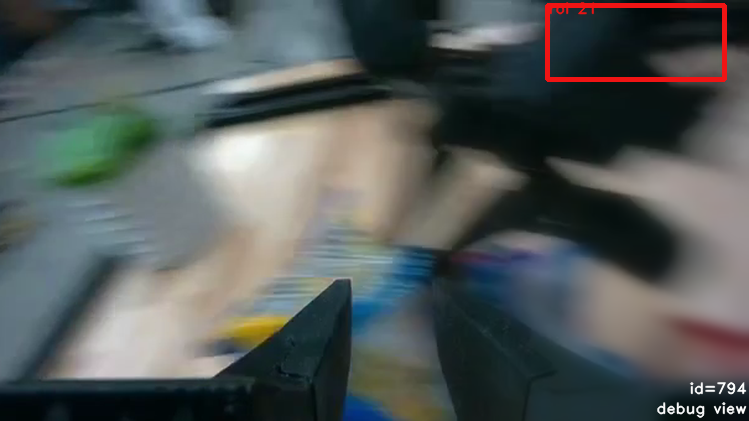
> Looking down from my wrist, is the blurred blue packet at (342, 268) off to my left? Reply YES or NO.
YES
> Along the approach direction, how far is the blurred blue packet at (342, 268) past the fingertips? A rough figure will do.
26 centimeters
